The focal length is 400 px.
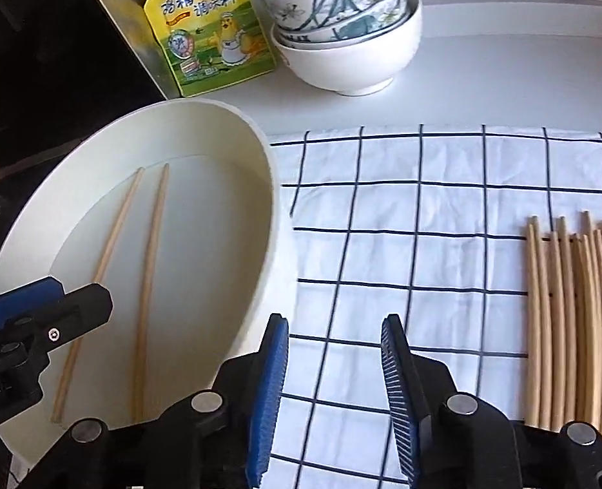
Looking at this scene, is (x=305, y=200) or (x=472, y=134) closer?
(x=472, y=134)

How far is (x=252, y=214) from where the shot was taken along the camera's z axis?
27.8 cm

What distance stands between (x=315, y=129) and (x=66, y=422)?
323 millimetres

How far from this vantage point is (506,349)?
19.9cm

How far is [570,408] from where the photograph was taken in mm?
165

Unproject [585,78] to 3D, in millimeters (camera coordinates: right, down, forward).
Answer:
(265, -157, 278)

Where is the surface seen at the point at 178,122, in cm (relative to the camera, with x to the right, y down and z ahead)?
(-10.2, -10.0, 30.6)

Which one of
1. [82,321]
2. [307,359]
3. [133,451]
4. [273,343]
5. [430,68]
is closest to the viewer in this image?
[133,451]

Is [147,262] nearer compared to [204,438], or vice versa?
[204,438]

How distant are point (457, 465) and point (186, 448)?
0.051 meters

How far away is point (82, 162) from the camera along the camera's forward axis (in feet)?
1.067

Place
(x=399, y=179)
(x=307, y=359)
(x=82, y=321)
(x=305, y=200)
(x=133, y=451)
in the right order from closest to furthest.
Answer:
(x=133, y=451) < (x=82, y=321) < (x=307, y=359) < (x=399, y=179) < (x=305, y=200)

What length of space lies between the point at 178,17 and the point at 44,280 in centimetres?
32.9

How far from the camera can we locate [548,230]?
22.3cm

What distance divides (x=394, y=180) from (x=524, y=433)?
0.227 metres

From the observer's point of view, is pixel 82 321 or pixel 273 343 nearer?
pixel 273 343

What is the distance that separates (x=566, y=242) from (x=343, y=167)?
17.0 cm

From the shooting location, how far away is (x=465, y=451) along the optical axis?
0.063 meters

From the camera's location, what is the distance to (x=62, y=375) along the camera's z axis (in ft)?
0.858

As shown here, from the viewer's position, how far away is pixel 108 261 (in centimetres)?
30.6

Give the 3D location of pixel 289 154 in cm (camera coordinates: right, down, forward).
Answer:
(-1.0, -7.4, 32.0)

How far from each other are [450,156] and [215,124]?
6.87 inches

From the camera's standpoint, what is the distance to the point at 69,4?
0.302 m
